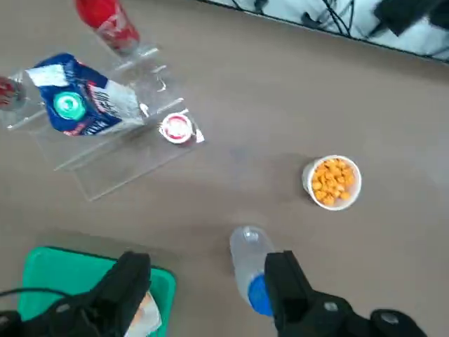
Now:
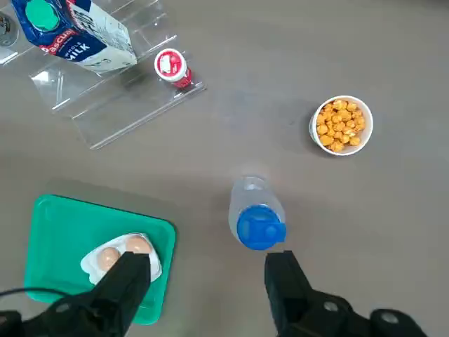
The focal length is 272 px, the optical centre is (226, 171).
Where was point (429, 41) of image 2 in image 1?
[404, 104]
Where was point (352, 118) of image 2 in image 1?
[342, 175]
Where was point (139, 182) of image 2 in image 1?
[138, 233]
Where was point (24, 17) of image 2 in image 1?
[52, 108]
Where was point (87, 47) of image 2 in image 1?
[105, 124]
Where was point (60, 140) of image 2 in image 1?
[58, 191]
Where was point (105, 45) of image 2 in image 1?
[121, 119]
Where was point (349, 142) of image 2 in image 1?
[340, 196]
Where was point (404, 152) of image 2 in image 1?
[386, 200]
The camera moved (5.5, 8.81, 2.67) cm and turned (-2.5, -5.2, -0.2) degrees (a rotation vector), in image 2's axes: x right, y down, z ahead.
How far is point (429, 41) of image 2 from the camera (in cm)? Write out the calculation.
In image 1: (404, 104)
Lens distortion: small
With the camera's turn undone = (404, 104) rotated by (2.5, 5.2, 0.2) degrees = (444, 87)
Parallax in y = 87 − 41 = 46 px
Pixels from centre = 87 − 171 = -84 px
Depth = (focal length × move down − pixels from centre × move ahead) / parallax = (272 × 8.81 − (-84) × 2.67) / 46 = (2396.32 − (-224.28)) / 46 = 2620.6 / 46 = 57.0 cm
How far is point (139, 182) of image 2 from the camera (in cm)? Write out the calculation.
In image 1: (138, 233)
Lens distortion: small
With the camera's turn undone = (138, 233) rotated by (2.5, 5.2, 0.2) degrees = (165, 219)
Parallax in y = 219 − 182 = 37 px
Pixels from centre = 219 − 171 = 48 px
Depth = (focal length × move down − pixels from centre × move ahead) / parallax = (272 × 8.81 − 48 × 2.67) / 37 = (2396.32 − 128.16) / 37 = 2268.16 / 37 = 61.3 cm
